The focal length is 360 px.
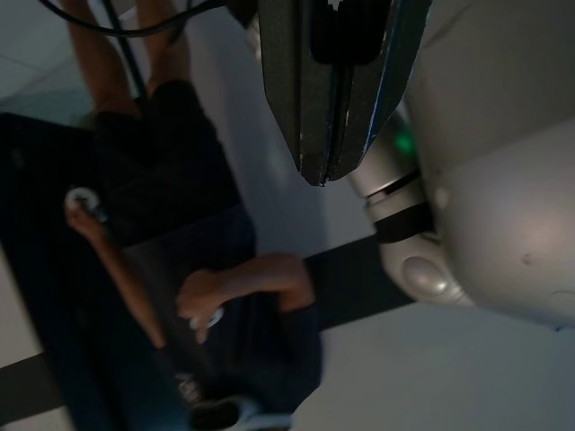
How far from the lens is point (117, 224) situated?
91.9 centimetres

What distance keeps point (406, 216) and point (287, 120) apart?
0.703ft

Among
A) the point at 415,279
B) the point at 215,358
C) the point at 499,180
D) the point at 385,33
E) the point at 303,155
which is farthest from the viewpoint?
the point at 215,358

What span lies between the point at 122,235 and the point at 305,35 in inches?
37.62

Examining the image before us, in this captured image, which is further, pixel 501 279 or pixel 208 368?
pixel 208 368

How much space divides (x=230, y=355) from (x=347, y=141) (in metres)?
0.849

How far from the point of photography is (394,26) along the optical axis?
0.201 feet

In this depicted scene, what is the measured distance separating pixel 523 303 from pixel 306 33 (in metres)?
0.197

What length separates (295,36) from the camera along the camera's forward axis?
0.065 m

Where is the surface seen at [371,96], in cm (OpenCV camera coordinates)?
(1.7, -2.5, 7.3)

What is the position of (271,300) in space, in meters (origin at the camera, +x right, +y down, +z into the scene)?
(-0.042, 0.200, 0.887)

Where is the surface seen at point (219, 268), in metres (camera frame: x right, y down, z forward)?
(-0.173, 0.122, 0.890)

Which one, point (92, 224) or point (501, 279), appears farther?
point (92, 224)

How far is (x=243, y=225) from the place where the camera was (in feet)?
3.119

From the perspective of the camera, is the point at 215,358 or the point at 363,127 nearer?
the point at 363,127

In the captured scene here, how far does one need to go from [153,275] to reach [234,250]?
215mm

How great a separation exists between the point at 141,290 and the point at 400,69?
3.283 feet

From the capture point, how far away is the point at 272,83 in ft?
0.245

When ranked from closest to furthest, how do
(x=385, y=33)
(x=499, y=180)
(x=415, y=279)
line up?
(x=385, y=33) < (x=499, y=180) < (x=415, y=279)

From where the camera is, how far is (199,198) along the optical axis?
0.904 m

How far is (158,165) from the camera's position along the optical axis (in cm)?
91.6

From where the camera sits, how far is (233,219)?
928 millimetres

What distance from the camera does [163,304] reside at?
2.951ft
